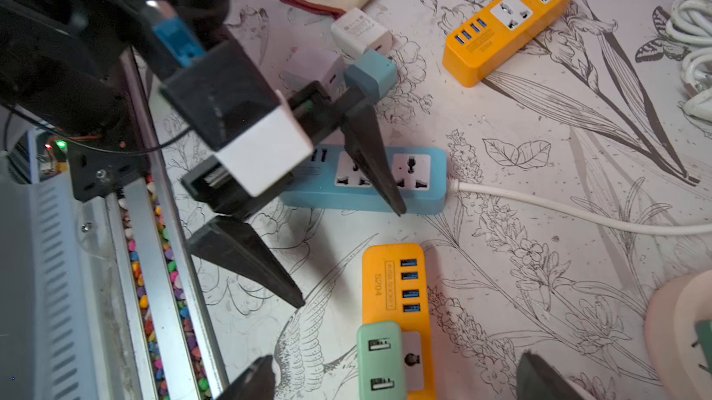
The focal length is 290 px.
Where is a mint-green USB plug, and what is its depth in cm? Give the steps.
Pixel: (382, 373)
Edges: (358, 368), (404, 363)
Span in the image = sqrt((404 - 358)**2 + (368 - 363)**2) = 46 px
Actual span ~ 2.5 cm
Distance from the camera = focal length * actual span / span in the image = 290 * 2.5 / 46 = 15.8 cm
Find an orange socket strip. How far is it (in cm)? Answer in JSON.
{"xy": [530, 6], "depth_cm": 31.7}
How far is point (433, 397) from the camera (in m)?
0.195
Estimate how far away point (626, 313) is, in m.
0.233
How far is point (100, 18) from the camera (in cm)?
16.4
